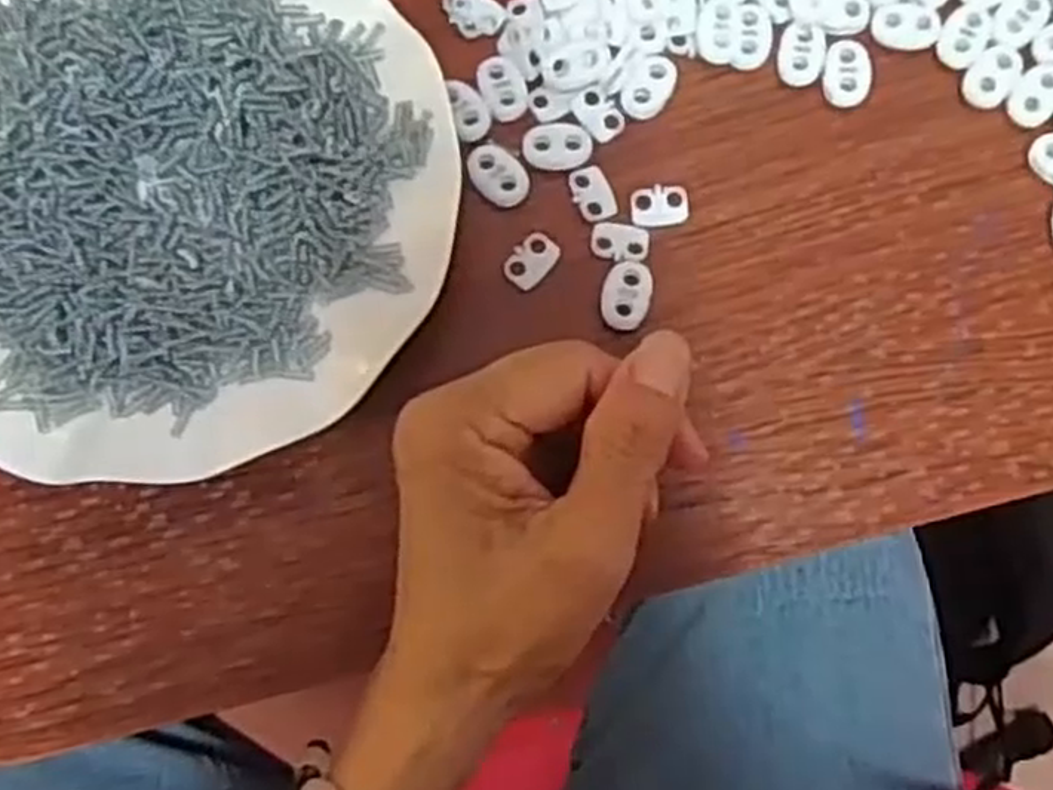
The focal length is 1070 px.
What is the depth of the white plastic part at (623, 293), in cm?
34.4
